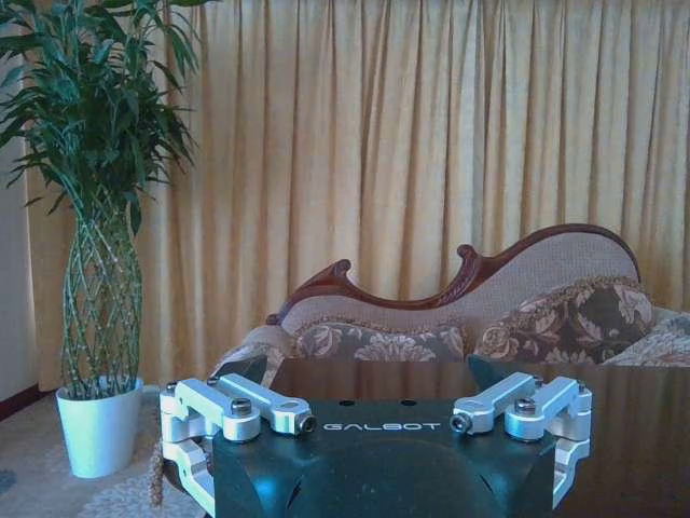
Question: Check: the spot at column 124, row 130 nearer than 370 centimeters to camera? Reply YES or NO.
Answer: YES

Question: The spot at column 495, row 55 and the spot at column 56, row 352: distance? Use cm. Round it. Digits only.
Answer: 305

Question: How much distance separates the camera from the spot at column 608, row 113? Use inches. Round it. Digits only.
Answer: 95

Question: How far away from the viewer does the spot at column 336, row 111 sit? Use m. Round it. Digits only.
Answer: 2.39

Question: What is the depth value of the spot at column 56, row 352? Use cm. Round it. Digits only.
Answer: 245

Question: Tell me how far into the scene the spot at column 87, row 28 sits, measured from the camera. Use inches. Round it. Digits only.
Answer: 69

